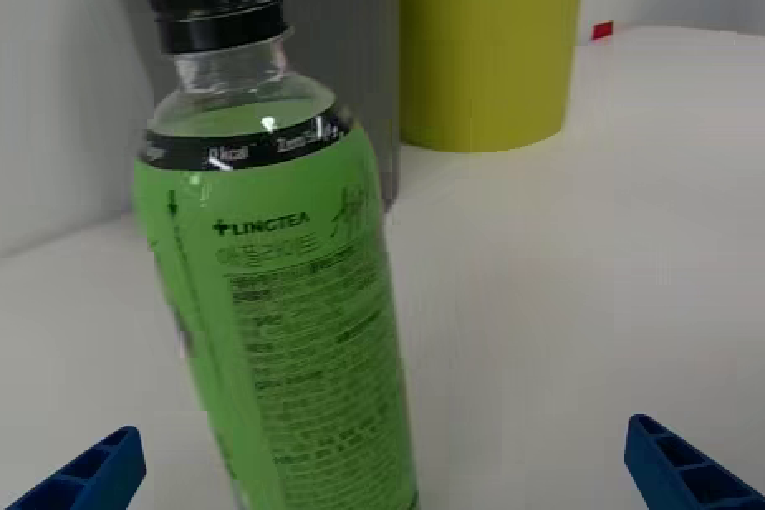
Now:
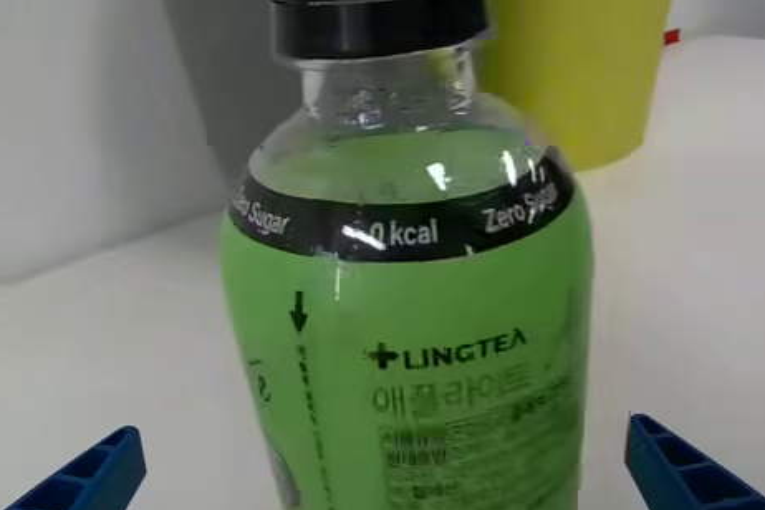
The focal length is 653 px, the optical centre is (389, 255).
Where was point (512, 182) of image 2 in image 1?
[299, 123]
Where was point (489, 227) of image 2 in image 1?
[280, 149]
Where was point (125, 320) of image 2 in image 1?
[97, 287]
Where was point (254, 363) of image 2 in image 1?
[153, 245]
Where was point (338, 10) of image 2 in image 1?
[189, 25]
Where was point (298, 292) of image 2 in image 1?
[171, 191]
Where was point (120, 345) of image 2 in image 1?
[93, 306]
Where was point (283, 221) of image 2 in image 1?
[163, 151]
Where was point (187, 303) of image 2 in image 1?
[152, 271]
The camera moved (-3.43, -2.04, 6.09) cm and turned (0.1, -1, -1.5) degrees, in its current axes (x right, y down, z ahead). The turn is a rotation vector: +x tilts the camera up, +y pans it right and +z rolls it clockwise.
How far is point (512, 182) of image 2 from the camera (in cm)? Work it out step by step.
Match in image 1: (299, 123)
Lens distortion: small
With the camera's turn undone = (299, 123) rotated by (-0.1, 1, 1.5) degrees = (314, 122)
Shift in x = 314 - 512 = -198 px
Pixels from centre = 314 - 389 = -75 px
Depth = (focal length × move right - pixels from centre × move ahead) / shift = (653 × (-3.43) - (-75) × 6.09) / (-198) = (-2239.79 - (-456.75)) / (-198) = -1783.04 / (-198) = 9.0 cm
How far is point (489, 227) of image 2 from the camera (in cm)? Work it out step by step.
Match in image 1: (280, 149)
Lens distortion: small
With the camera's turn undone = (280, 149) rotated by (-0.1, 1, 1.5) degrees = (294, 148)
Shift in x = 294 - 489 = -195 px
Pixels from centre = 294 - 389 = -95 px
Depth = (focal length × move right - pixels from centre × move ahead) / shift = (653 × (-3.43) - (-95) × 6.09) / (-195) = (-2239.79 - (-578.55)) / (-195) = -1661.24 / (-195) = 8.5 cm
